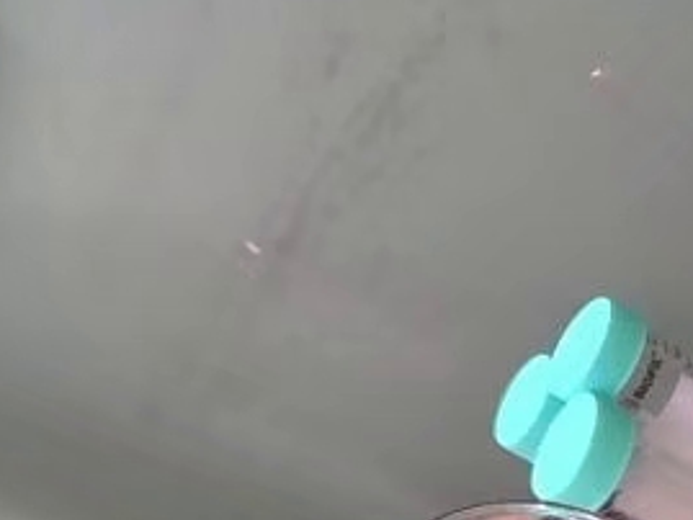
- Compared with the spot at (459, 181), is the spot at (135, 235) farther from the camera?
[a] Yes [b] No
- a
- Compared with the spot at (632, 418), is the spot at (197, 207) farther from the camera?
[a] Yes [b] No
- a
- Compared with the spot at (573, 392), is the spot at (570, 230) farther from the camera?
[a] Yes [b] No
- a
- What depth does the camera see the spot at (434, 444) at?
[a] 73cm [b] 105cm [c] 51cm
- b
